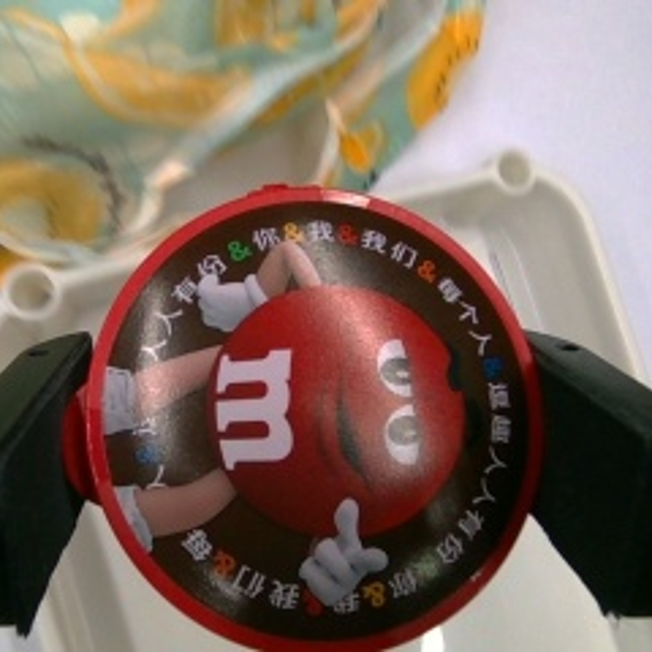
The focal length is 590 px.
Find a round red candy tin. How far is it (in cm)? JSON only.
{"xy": [313, 395], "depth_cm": 8.1}
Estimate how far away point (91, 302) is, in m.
0.197
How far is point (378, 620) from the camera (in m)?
0.079
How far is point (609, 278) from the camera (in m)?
0.205
